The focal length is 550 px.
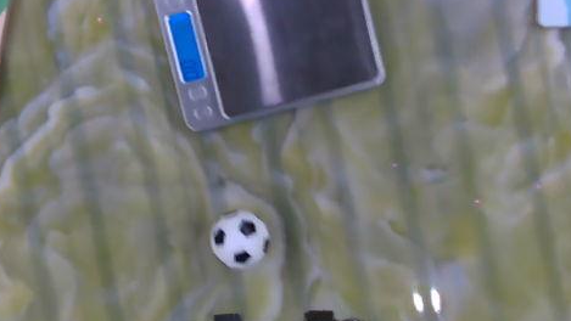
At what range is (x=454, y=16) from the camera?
0.358 meters

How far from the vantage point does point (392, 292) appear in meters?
0.351

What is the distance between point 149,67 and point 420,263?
0.707ft

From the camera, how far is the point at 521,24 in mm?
358

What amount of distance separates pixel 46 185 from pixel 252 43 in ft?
0.528

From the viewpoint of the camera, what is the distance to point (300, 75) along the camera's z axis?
1.129 feet

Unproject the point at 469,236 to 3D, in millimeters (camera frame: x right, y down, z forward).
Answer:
(117, 49, 352)

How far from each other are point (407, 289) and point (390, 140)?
3.80 inches

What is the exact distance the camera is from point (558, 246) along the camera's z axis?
0.352 metres

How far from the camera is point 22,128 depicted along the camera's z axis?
35.6 centimetres

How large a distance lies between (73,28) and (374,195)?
222 mm

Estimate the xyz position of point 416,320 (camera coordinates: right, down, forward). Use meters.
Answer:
(0.084, 0.102, 0.350)

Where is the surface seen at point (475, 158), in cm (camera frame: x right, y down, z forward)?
(12.1, -0.1, 35.4)

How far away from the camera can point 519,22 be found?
35.8cm

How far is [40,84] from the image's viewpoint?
14.06 inches

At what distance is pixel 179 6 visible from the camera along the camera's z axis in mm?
348

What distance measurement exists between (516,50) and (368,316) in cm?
19.5

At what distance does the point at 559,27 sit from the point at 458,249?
156 mm
